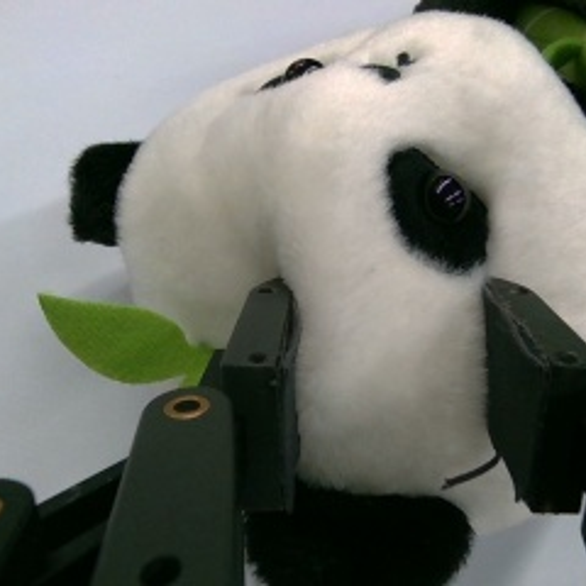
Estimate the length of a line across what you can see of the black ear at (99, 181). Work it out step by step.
Physical span ≈ 2.8 cm
Opposite edges: (86, 239), (108, 144)
Span in the image = sqrt((108 - 86)^2 + (239 - 144)^2) = 98 px
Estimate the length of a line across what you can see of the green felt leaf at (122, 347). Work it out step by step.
Physical span ≈ 1.8 cm
Opposite edges: (118, 378), (128, 306)
Span in the image = sqrt((128 - 118)^2 + (378 - 306)^2) = 73 px
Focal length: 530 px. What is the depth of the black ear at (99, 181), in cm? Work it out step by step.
Distance = focal length * physical span / span in the image = 530 * 2.8 / 98 = 15.1 cm
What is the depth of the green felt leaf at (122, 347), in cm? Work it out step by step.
Distance = focal length * physical span / span in the image = 530 * 1.8 / 73 = 13.1 cm
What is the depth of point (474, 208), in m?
0.118
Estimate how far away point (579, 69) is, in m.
0.142
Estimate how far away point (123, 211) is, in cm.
13.8
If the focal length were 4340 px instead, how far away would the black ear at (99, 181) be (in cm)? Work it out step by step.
Distance = focal length * physical span / span in the image = 4340 * 2.8 / 98 = 124.0 cm
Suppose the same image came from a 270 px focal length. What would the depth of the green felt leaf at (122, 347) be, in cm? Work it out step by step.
Distance = focal length * physical span / span in the image = 270 * 1.8 / 73 = 6.7 cm
